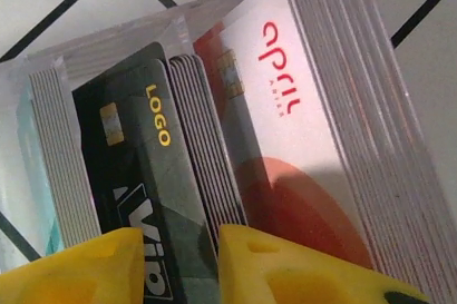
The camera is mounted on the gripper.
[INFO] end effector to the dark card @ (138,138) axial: 2 centimeters
